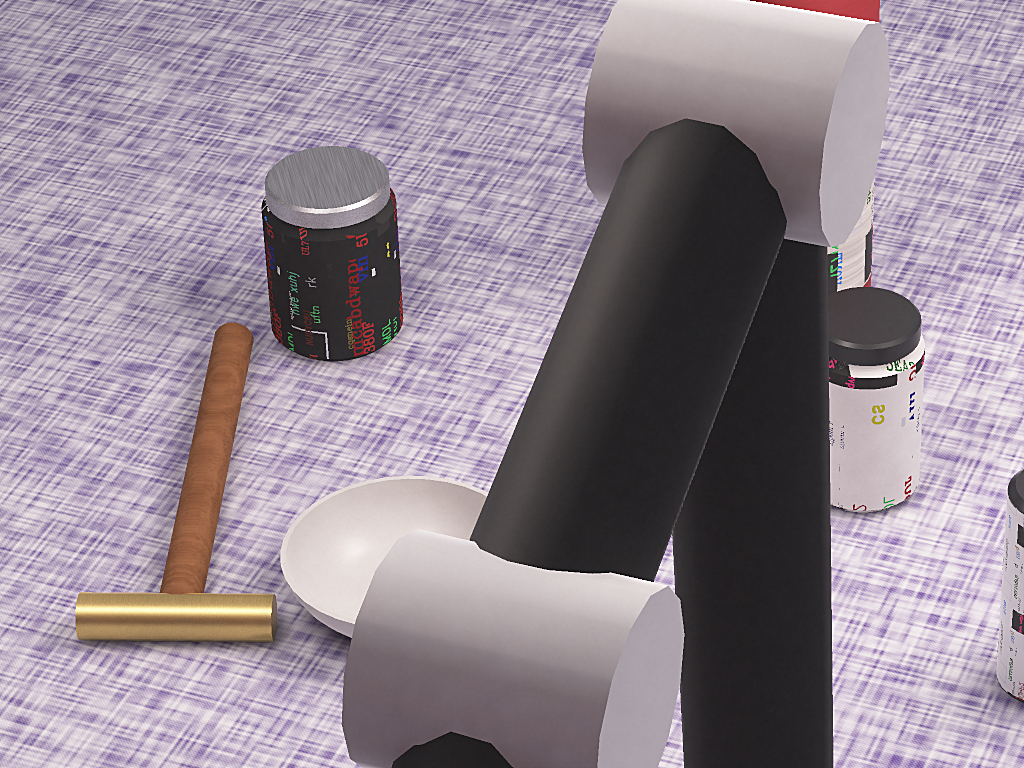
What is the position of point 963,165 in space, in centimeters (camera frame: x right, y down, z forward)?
(30.3, -14.6, 238.6)

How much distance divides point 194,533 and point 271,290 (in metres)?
0.227

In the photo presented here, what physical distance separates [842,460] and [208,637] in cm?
37.9

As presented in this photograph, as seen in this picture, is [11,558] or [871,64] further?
[11,558]

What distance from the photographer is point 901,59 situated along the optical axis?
250.3 centimetres

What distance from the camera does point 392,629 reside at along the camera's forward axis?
1095mm

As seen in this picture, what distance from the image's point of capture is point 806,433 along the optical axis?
129.2 cm

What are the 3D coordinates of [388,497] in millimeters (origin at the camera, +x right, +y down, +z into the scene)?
(-71, 66, 2058)

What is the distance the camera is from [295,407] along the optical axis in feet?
7.163

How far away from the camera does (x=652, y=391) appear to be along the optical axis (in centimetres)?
114.1

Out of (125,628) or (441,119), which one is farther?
(441,119)

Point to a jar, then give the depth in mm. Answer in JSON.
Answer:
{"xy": [332, 253], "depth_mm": 2169}

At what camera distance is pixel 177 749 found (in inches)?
75.87

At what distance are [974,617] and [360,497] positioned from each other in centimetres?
35.7

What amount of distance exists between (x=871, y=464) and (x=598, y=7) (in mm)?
632

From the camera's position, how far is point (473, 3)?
8.491ft

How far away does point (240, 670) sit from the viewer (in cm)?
198.0

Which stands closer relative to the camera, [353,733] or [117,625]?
[353,733]
